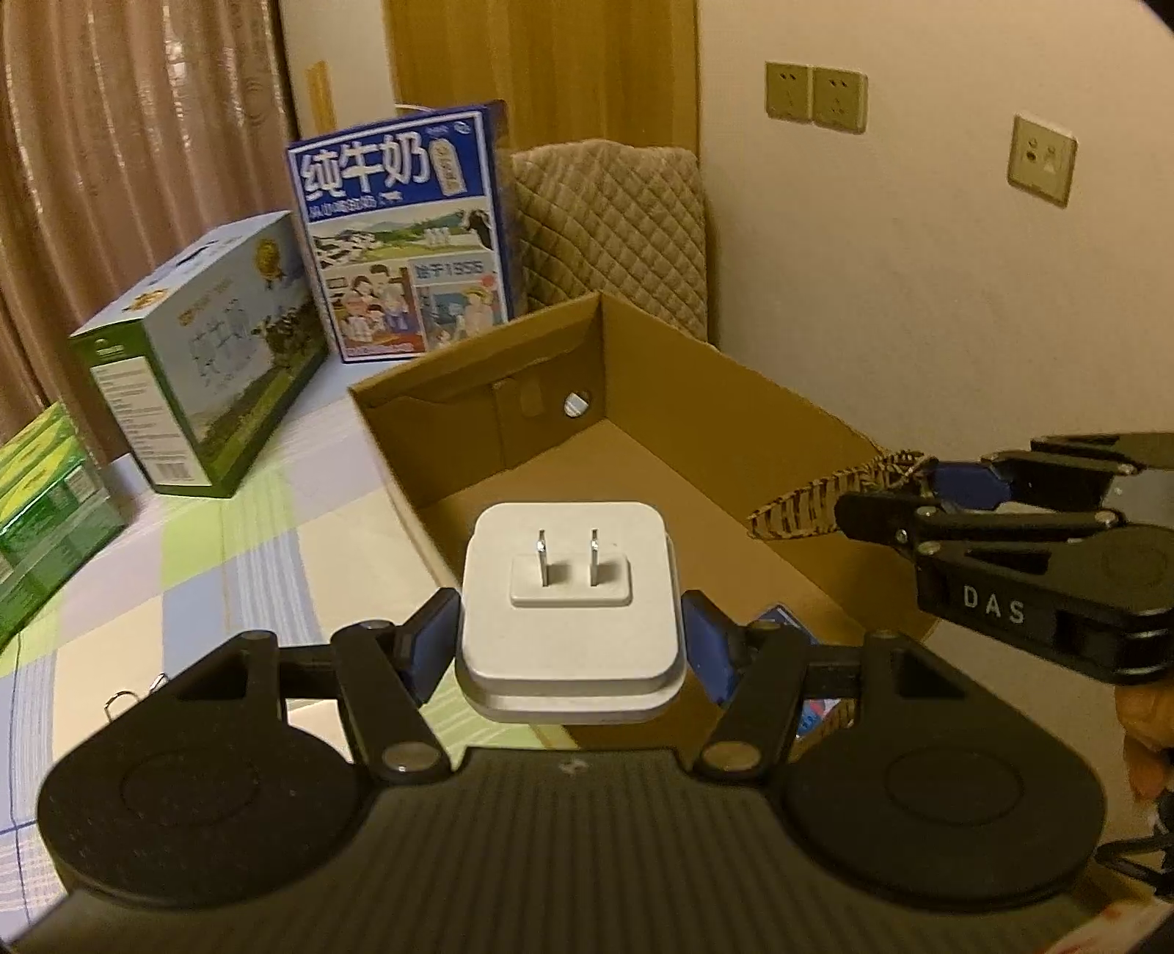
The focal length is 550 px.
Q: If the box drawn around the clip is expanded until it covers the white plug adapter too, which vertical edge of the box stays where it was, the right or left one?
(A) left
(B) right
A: B
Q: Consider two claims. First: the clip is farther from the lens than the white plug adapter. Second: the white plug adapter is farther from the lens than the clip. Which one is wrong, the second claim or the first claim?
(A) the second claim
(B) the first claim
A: A
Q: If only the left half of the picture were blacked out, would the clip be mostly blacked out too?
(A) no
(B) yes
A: A
